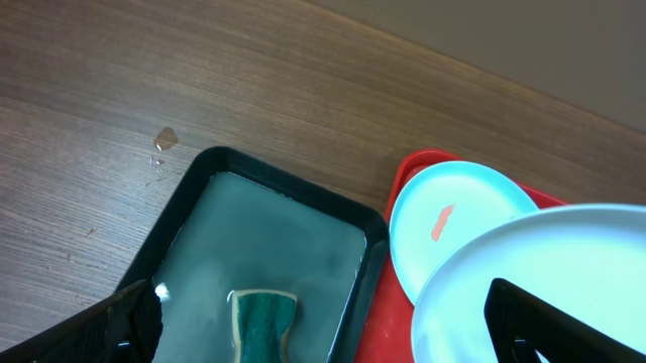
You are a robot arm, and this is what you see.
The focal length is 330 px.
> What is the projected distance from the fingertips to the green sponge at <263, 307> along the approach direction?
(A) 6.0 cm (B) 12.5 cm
B
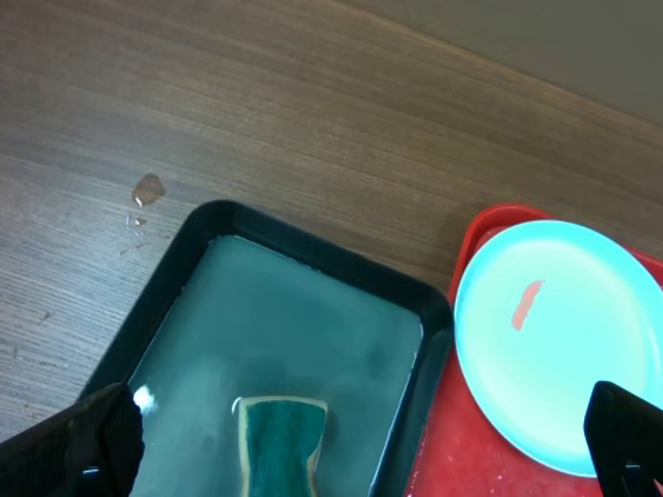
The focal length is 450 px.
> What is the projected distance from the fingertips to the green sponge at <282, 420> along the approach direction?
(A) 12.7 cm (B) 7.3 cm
A
